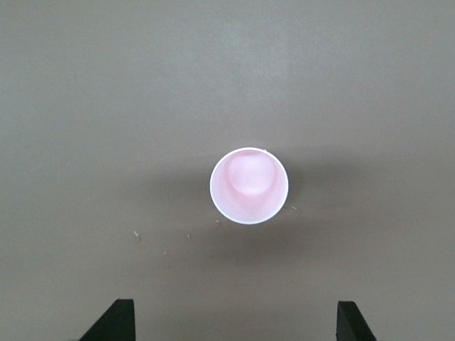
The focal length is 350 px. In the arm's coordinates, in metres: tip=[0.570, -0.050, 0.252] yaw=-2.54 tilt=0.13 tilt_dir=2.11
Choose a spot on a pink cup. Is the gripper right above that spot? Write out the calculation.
Pink cup: pixel (249, 177)
Going straight down, the gripper lands at: (252, 185)
Error right in the picture: about -0.003 m
Error up in the picture: about 0.010 m
Picture right, in the arm's axes = (cos(yaw), sin(yaw)) = (cos(-2.54), sin(-2.54)) = (-0.824, -0.566)
Picture up, in the arm's axes = (-sin(yaw), cos(yaw)) = (0.566, -0.824)
Move = error right * picture right + error up * picture up = -0.003 * (-0.824, -0.566) + 0.010 * (0.566, -0.824) = (0.008, -0.007) m
Goal = tip + move = (0.570, -0.050) + (0.008, -0.007) = (0.578, -0.057) m
Distance to move = sqrt(0.008^2 + (-0.007)^2) = 0.011 m
Lined up (within 0.02 m)? 0.011 < 0.02, so yes
